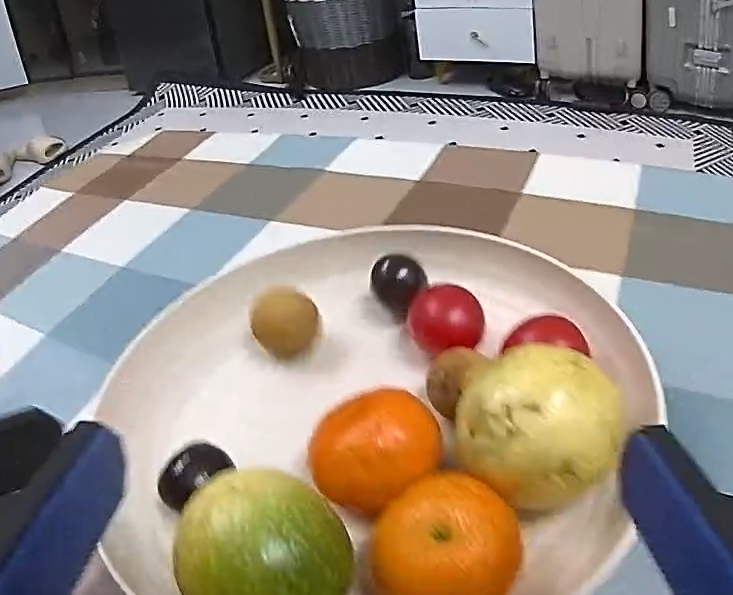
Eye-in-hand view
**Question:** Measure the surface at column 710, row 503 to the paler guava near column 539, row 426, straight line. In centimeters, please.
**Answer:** approximately 7cm

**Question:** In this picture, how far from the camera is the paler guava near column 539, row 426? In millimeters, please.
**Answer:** approximately 153mm

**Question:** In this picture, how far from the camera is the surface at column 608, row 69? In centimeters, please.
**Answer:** approximately 146cm

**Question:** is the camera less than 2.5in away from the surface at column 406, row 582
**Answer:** no

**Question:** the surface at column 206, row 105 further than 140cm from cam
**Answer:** yes

